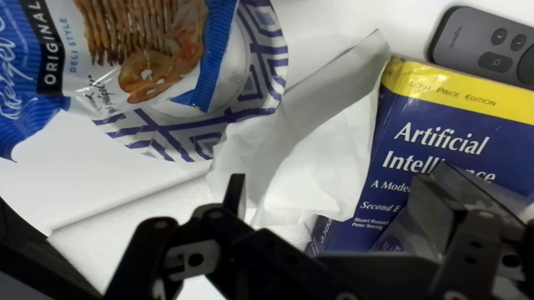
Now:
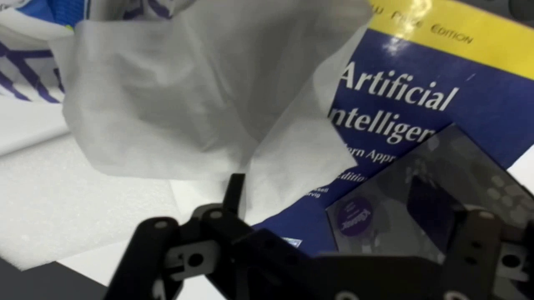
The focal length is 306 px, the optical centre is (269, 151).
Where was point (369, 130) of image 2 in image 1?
[421, 171]
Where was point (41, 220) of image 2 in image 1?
hidden
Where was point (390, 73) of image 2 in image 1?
[437, 129]
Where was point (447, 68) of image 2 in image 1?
[479, 123]
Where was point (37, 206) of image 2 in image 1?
hidden
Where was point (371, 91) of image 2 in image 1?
[423, 143]
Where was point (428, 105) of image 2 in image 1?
[467, 150]
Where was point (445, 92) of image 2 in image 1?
[479, 140]
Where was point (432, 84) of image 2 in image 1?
[469, 135]
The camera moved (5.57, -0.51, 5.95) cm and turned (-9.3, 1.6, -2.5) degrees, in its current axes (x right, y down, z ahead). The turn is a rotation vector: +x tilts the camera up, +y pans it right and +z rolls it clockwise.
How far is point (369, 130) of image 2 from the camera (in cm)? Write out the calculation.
Same point in image 1: (421, 171)
Lens distortion: small
With the camera's turn undone = (421, 171) rotated by (9.3, -1.6, 2.5) degrees = (411, 128)
Parallax in x = 411 - 369 = 42 px
Pixels from centre = 411 - 269 = 142 px
Depth = (focal length × move right - pixels from centre × move ahead) / parallax = (306 × 5.57 - 142 × 5.95) / 42 = (1704.42 - 844.9) / 42 = 859.52 / 42 = 20.5 cm
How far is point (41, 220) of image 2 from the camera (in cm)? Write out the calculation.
Same point in image 1: hidden, so can't triangulate
Depth ≈ 26.6 cm
